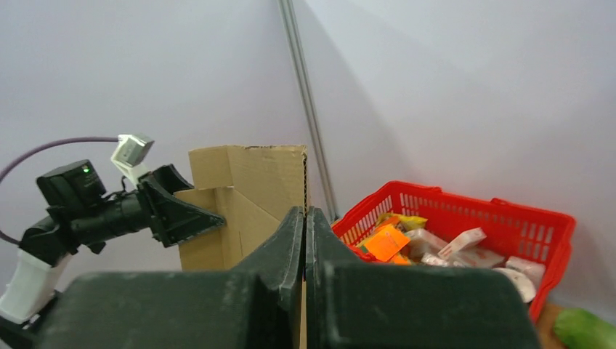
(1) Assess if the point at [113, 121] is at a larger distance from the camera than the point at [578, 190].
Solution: Yep
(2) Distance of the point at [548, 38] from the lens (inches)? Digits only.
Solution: 22.2
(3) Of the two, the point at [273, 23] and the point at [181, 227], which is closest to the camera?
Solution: point at [181, 227]
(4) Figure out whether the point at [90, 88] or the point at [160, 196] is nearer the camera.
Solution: point at [160, 196]
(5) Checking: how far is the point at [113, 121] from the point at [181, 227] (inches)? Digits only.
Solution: 19.4
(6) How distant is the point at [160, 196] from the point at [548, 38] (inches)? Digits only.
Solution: 28.1
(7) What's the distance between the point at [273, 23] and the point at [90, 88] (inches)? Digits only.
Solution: 22.3
